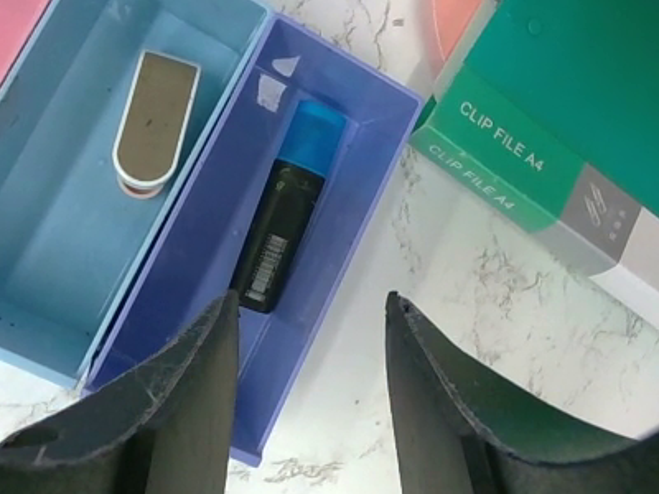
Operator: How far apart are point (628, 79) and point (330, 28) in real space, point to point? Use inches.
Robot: 6.2 inches
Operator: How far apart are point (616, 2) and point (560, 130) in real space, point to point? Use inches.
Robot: 2.9 inches
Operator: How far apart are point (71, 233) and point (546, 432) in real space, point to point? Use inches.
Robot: 10.8 inches
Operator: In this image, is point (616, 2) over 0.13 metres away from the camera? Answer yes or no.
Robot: Yes
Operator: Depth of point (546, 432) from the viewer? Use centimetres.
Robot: 7.3 centimetres
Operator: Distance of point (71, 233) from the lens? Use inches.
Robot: 11.9 inches
